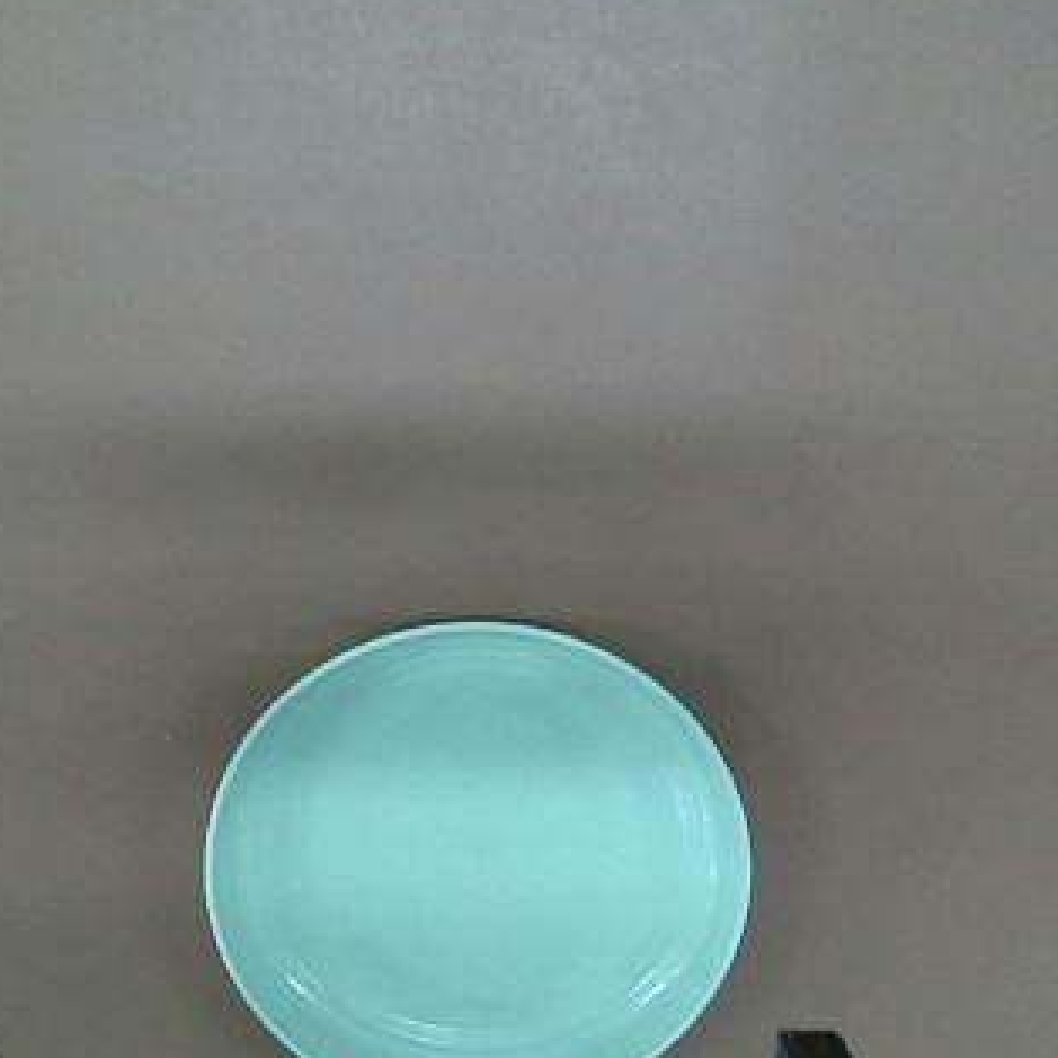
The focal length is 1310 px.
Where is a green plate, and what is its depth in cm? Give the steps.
Location: (481, 836)
Opposite edges: (207, 870), (748, 870)
Size in pixels = 748 − 207 = 541 px
Actual size ≈ 19.6 cm
Distance from the camera = focal length × actual size ÷ size in pixels = 1310 × 19.6 ÷ 541 = 47.5 cm
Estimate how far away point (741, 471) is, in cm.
46.4
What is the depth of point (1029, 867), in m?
0.50
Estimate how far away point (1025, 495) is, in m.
0.47
